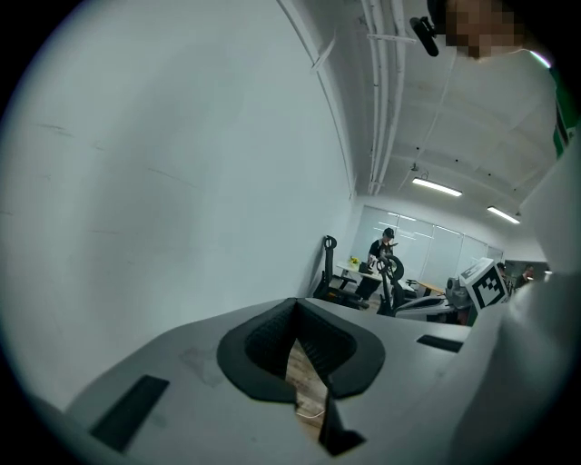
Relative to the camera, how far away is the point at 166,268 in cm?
29.4

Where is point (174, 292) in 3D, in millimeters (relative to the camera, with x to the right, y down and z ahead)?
(-356, 182, 324)

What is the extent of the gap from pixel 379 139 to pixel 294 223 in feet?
6.159

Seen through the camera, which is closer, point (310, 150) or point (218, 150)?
point (218, 150)

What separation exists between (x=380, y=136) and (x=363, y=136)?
1.300m

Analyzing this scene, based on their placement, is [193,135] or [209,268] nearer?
[193,135]

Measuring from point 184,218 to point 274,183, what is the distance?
40.0cm

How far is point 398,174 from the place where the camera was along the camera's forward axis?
3.190 meters

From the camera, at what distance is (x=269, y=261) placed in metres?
0.739

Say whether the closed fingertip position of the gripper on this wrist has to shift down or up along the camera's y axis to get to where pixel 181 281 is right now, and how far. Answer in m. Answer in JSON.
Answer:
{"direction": "down", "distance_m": 0.096}

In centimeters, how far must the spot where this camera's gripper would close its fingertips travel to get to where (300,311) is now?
1.3

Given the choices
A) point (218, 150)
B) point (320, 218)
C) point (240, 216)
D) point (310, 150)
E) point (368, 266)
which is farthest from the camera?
point (368, 266)

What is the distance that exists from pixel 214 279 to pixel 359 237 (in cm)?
387.7

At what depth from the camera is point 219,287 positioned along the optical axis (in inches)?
18.87

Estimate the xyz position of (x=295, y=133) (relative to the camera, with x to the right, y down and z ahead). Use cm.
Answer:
(1.9, -51.2, 60.9)

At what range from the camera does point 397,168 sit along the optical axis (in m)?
3.053

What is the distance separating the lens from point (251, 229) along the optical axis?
1.840 ft

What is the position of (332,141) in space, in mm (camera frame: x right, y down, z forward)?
(366, -824, 1067)

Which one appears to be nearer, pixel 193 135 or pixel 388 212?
pixel 193 135

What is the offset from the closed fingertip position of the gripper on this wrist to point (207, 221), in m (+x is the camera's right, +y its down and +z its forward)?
(-0.264, -0.090, 0.268)

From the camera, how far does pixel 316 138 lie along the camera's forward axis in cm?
80.9

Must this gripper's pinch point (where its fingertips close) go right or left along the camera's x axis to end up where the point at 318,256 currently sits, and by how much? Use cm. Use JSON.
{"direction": "right", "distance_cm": 31.3}

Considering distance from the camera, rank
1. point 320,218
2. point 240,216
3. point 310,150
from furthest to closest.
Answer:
point 320,218, point 310,150, point 240,216

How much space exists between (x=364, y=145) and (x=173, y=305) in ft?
12.750

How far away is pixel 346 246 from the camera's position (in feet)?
12.316

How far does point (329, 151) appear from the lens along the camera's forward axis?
1074 millimetres

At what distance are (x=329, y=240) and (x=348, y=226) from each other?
2.447 m
